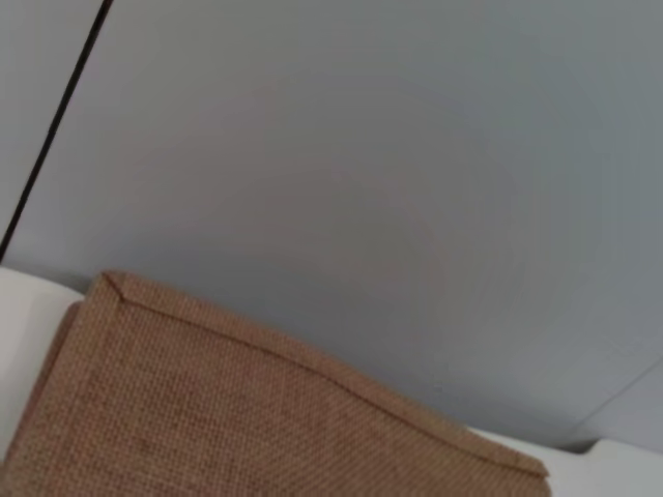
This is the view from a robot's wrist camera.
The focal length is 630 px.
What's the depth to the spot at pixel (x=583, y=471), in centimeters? 41.3 cm.
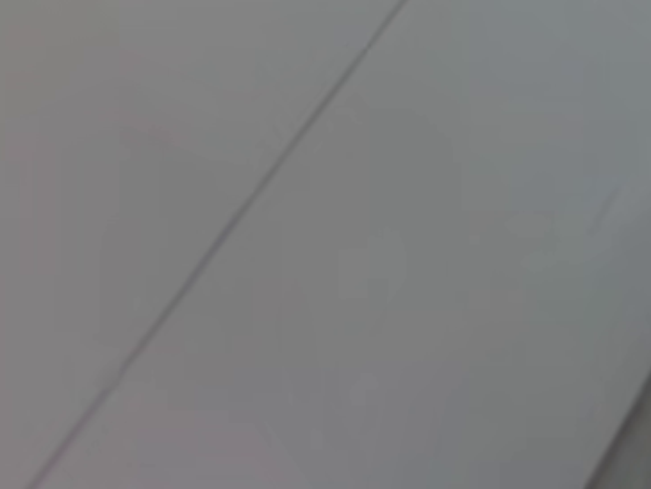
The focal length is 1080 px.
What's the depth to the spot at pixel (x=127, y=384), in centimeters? 48.9 cm.
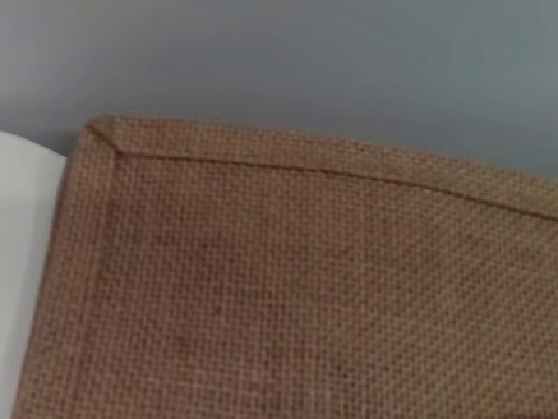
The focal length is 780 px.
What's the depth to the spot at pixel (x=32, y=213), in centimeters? 24.0 cm.
